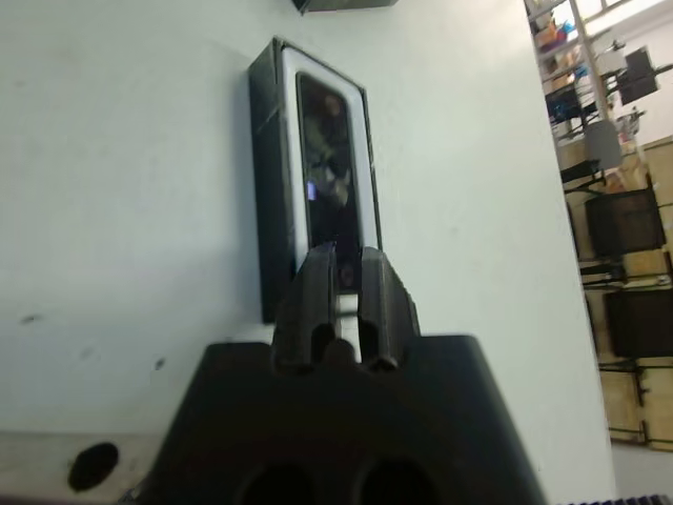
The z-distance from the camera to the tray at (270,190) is 110 millimeters.
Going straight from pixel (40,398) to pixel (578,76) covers 5079 millimeters.
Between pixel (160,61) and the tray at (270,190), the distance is 53 millimeters.
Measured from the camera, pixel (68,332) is 74 millimeters away.
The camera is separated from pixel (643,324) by 2087 millimeters.
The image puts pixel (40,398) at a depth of 69 millimeters.
